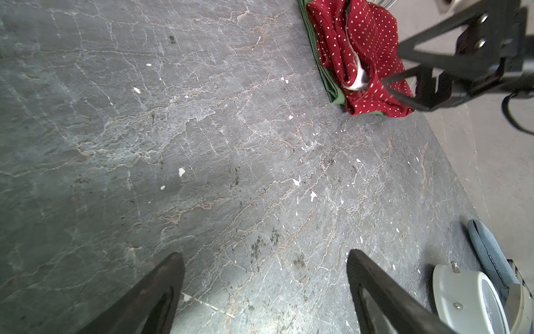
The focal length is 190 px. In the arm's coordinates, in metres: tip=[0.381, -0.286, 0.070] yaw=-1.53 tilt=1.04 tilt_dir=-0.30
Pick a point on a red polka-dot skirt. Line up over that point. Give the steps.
Red polka-dot skirt: at (373, 37)
Going straight down, the gripper lands at: (229, 265)
Error right in the image ≈ 0.194 m
Error up in the image ≈ 0.309 m
Image right, in the arm's axes = (cos(yaw), sin(yaw)) = (cos(-1.53), sin(-1.53)) = (0.041, -0.999)
Image up, in the arm's axes = (-sin(yaw), cos(yaw)) = (0.999, 0.041)
Move = error right × image right + error up × image up = 0.194 × (0.041, -0.999) + 0.309 × (0.999, 0.041) = (0.317, -0.181) m
Goal = tip + move = (0.381, -0.286) + (0.317, -0.181) = (0.698, -0.467) m
Length of the move = √(0.317² + (-0.181)²) = 0.365 m
Lined up before the move (within 0.02 m)? 0.365 ≥ 0.02, so no
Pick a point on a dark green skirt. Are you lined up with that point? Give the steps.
Dark green skirt: at (335, 93)
Going straight down, the gripper lands at: (229, 265)
Error right in the image ≈ 0.135 m
Error up in the image ≈ 0.206 m
Image right, in the arm's axes = (cos(yaw), sin(yaw)) = (cos(-1.53), sin(-1.53)) = (0.041, -0.999)
Image up, in the arm's axes = (-sin(yaw), cos(yaw)) = (0.999, 0.041)
Move = error right × image right + error up × image up = 0.135 × (0.041, -0.999) + 0.206 × (0.999, 0.041) = (0.211, -0.126) m
Goal = tip + move = (0.381, -0.286) + (0.211, -0.126) = (0.592, -0.412) m
Length of the move = √(0.211² + (-0.126)²) = 0.246 m
Lined up (within 0.02 m)? 0.246 ≥ 0.02, so no
